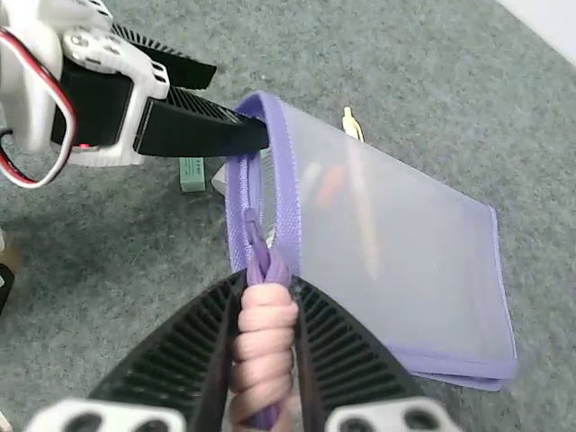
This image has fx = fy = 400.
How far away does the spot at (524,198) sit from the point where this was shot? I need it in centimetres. 34.5
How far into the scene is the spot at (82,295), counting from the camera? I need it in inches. 9.7
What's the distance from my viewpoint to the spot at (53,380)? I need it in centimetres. 22.6
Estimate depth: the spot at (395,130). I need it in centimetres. 35.0
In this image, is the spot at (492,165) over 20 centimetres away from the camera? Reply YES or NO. YES
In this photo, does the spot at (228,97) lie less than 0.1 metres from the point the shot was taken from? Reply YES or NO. NO
